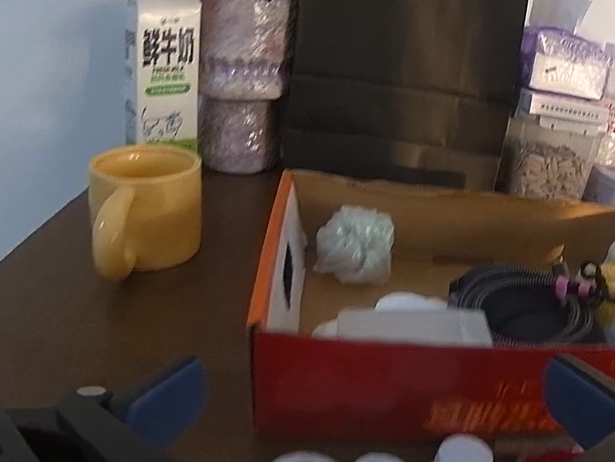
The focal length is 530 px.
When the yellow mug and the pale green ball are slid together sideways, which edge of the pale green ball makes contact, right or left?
left
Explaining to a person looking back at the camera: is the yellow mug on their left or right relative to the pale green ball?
right
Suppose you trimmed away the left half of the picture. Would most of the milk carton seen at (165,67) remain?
no
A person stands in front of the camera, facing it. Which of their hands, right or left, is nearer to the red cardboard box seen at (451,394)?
left
